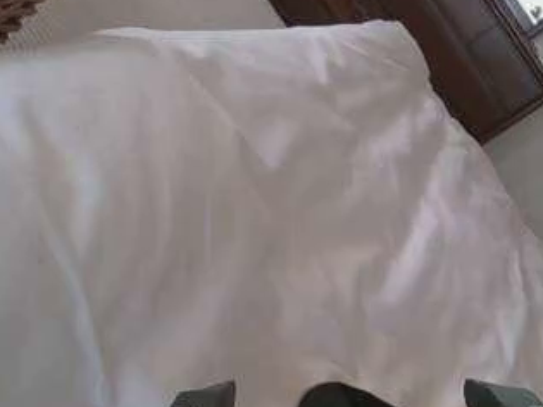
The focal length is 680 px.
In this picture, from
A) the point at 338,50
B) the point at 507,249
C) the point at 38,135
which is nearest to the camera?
the point at 38,135

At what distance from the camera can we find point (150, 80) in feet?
1.173

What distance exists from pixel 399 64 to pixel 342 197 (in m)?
0.677

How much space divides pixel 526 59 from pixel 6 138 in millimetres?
2834

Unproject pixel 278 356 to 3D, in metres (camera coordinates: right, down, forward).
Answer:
(0.004, 0.083, 0.365)

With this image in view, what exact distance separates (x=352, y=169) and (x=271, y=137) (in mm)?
160

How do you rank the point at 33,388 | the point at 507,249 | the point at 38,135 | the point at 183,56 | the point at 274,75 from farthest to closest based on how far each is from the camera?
the point at 507,249 > the point at 274,75 > the point at 183,56 > the point at 38,135 > the point at 33,388

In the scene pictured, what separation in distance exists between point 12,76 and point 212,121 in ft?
0.457

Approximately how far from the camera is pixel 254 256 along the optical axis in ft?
1.222

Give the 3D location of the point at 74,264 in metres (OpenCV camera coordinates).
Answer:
(-0.069, 0.022, 0.243)

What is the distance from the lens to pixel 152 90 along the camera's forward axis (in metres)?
0.350

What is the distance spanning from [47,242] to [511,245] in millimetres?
1016

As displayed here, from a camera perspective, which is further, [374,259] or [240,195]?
[374,259]

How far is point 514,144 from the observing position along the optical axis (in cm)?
332.6

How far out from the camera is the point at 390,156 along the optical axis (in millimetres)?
784

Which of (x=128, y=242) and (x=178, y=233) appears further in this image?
(x=178, y=233)

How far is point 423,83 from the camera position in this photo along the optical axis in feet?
4.652

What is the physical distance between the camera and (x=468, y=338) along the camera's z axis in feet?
2.116

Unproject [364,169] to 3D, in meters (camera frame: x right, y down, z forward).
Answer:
(0.091, -0.032, 0.658)

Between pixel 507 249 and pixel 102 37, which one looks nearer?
pixel 102 37

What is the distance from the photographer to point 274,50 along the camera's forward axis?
0.604 m

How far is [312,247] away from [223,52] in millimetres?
152

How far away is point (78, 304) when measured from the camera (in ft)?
0.782
